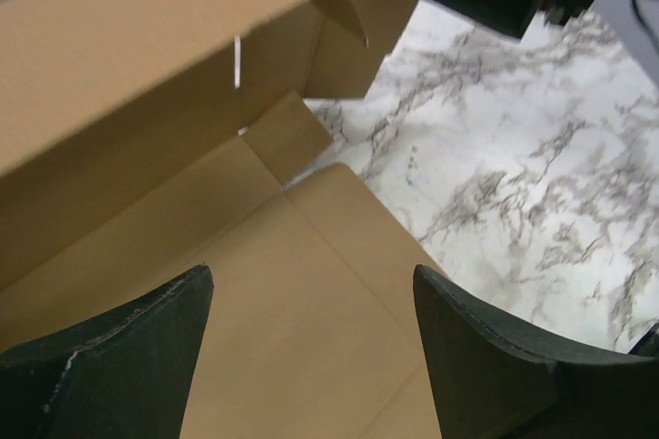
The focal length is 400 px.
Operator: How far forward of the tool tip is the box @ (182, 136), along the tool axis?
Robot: Looks like 127 mm.
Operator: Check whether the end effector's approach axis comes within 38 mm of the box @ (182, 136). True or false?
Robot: False
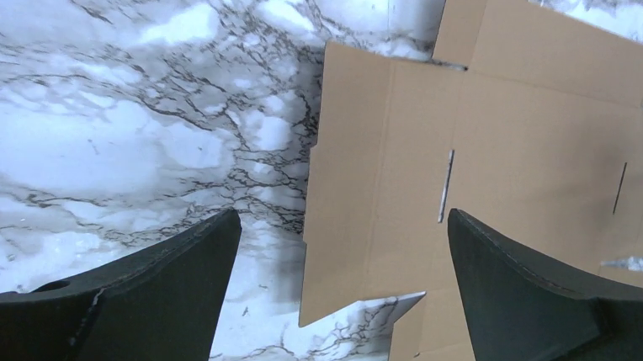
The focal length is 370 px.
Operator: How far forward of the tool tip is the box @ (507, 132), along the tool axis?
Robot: Looks like 142 mm.
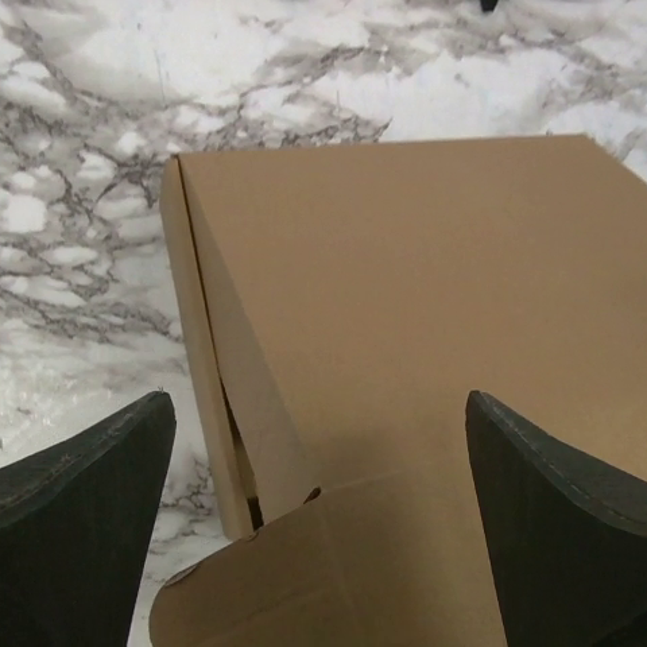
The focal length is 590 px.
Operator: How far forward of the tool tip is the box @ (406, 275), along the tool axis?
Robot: Looks like 85 mm.
